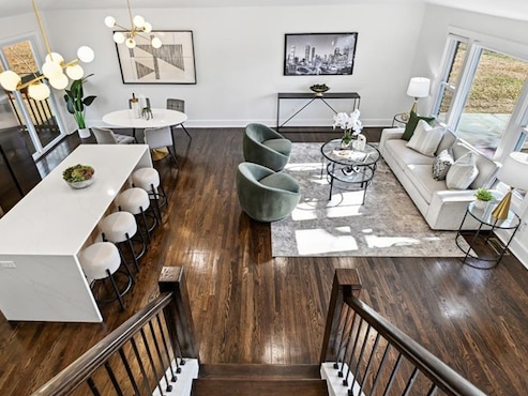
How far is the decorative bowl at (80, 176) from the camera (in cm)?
337.9
